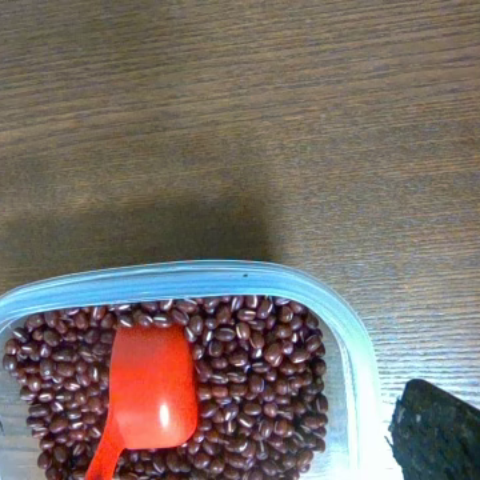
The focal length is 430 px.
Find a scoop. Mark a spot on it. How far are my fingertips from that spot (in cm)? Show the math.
Where the fingertips would meet: pixel (192, 398), depth ≈ 9.5 cm
Scoop: pixel (151, 422), depth ≈ 16.9 cm
Forward = object depth − fingertip depth = 16.9 − 9.5 = 7.4 cm
Right of the fingertips ≈ -1.6 cm
Down from the fingertips ≈ 3.7 cm
Distance = √(forward² + right² + down²) = √(7.4² + (-1.6)² + 3.7²) = 8.4 cm
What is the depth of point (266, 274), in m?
0.151
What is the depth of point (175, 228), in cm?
22.6
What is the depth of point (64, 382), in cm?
18.6
